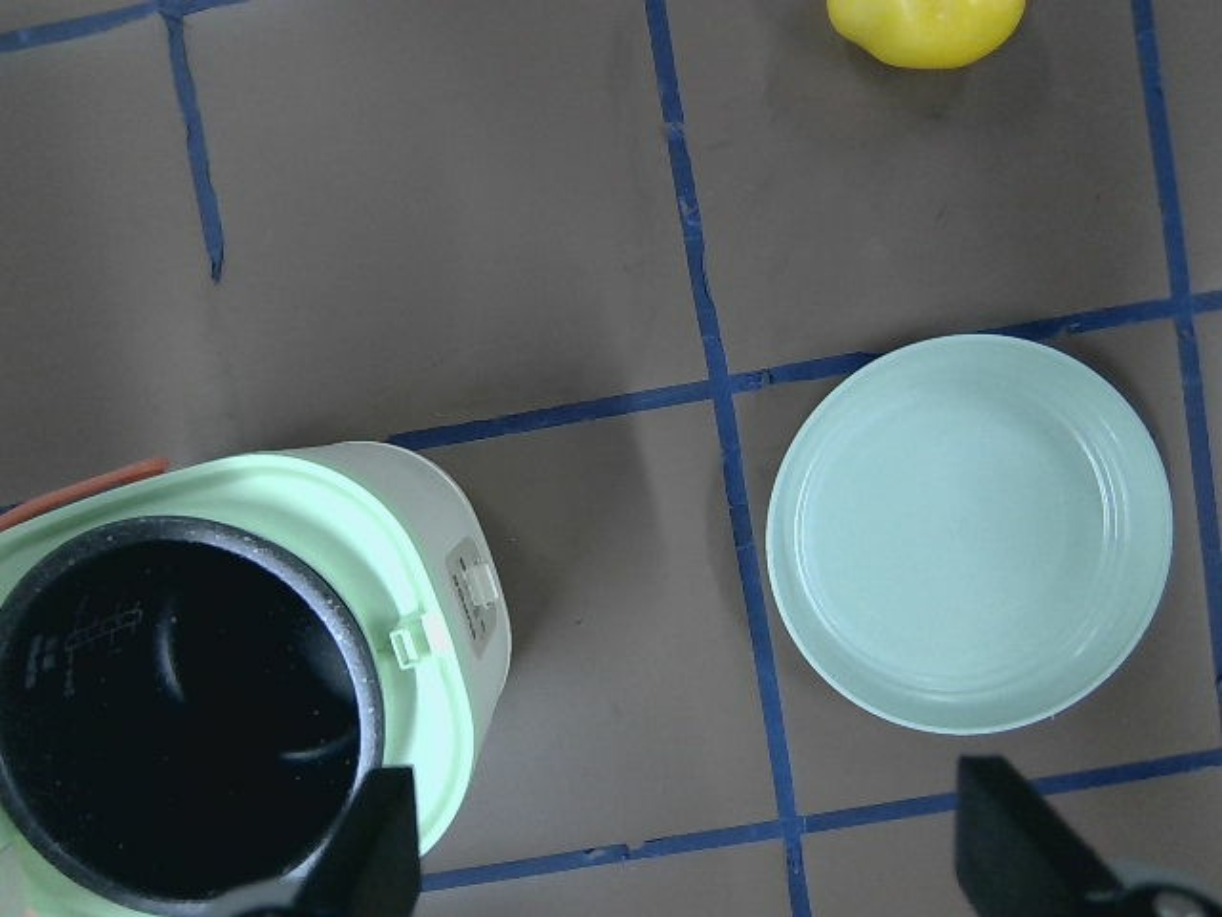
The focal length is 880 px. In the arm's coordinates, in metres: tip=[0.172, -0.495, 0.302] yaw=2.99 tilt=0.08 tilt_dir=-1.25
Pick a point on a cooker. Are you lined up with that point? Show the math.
Cooker: pixel (230, 709)
Going straight down, the gripper lands at: (661, 554)
Error right in the picture: about -0.198 m
Error up in the picture: about -0.060 m
Picture right, in the arm's axes = (cos(yaw), sin(yaw)) = (cos(2.99), sin(2.99)) = (-0.989, 0.151)
Picture up, in the arm's axes = (-sin(yaw), cos(yaw)) = (-0.151, -0.989)
Move = error right * picture right + error up * picture up = -0.198 * (-0.989, 0.151) + (-0.060) * (-0.151, -0.989) = (0.205, 0.029) m
New position = tip + move = (0.172, -0.495) + (0.205, 0.029) = (0.377, -0.466) m
Length of the move = sqrt(0.205^2 + 0.029^2) = 0.207 m
Lined up (within 0.02 m)? 0.207 >= 0.02, so no
